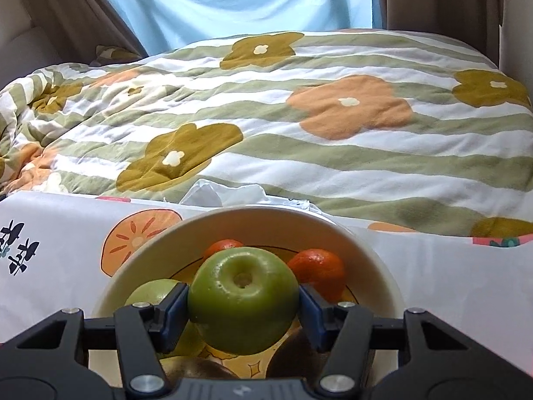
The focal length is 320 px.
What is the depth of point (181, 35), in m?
1.455
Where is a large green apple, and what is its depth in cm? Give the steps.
Pixel: (242, 294)
Opposite edges: (189, 291), (296, 309)
Apparent span = √((296 − 189)² + (309 − 291)²) = 109 px
Real span ≈ 4.3 cm
Distance from the camera = focal length × real span / apparent span = 320 × 4.3 / 109 = 12.6 cm
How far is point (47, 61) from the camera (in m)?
1.387
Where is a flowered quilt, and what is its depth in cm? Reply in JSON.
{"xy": [406, 129], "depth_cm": 58.1}
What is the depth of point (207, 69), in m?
1.023
